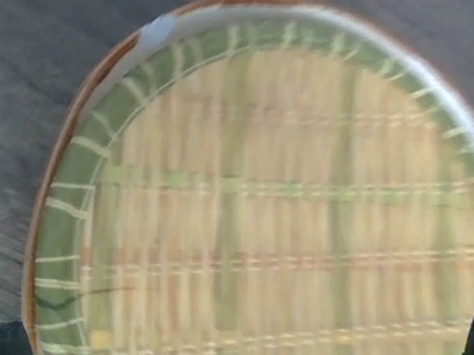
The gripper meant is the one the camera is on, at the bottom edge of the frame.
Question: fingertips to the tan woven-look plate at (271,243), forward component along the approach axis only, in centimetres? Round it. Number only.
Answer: 10

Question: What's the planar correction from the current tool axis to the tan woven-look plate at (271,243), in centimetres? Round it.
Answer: right by 1 and down by 4

